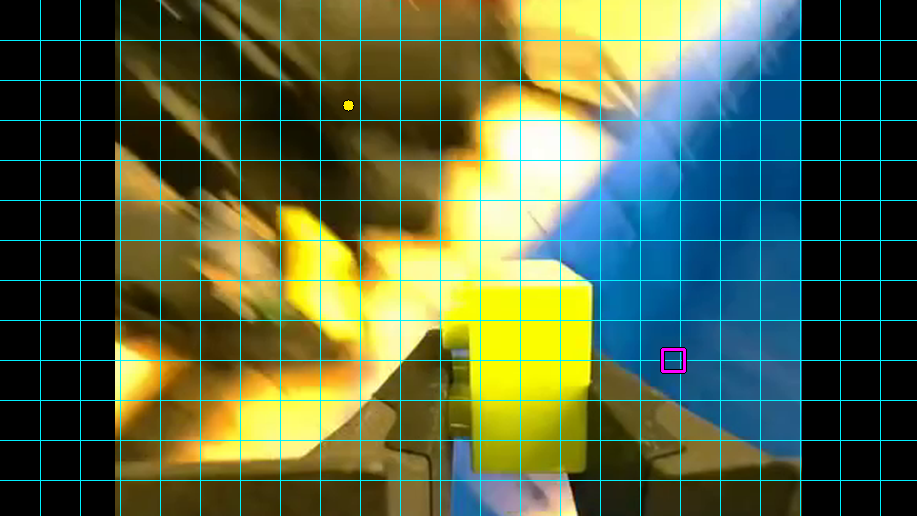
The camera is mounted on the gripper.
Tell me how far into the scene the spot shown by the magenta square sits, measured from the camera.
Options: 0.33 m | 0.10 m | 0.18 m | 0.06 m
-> 0.33 m
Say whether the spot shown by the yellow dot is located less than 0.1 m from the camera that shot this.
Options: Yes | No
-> No
